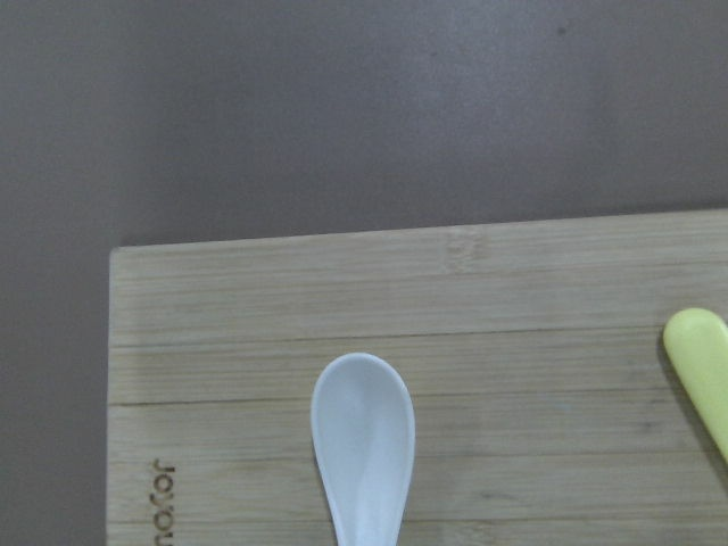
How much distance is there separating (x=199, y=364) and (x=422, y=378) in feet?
0.287

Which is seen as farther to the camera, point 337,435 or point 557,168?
point 557,168

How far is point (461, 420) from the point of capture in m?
0.195

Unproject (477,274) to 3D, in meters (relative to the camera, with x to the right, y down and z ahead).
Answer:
(0.043, 0.001, 0.201)

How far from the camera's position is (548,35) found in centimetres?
22.4

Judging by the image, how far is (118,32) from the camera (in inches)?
9.55

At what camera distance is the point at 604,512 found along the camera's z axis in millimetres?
187

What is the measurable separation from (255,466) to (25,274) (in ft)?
0.441

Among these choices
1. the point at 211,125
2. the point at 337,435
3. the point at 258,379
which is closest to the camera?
the point at 337,435

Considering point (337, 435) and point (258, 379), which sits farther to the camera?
point (258, 379)

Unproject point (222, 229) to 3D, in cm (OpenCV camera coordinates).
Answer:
(-6.2, -1.8, 22.7)

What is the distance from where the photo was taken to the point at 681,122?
0.702 feet

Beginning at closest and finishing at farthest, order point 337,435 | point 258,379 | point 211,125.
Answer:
point 337,435
point 258,379
point 211,125

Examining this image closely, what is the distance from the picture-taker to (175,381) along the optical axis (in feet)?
0.682

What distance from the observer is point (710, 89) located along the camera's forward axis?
0.703ft

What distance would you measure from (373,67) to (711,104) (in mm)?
140

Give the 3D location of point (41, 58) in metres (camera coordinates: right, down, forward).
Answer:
(-0.151, -0.099, 0.245)

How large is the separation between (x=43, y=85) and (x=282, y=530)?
0.223 metres

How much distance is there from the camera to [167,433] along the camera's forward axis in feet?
0.675

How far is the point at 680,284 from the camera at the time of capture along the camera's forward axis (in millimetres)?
192

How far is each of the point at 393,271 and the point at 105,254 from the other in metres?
0.127

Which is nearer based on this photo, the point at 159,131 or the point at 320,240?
the point at 320,240

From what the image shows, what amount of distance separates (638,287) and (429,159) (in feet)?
0.312
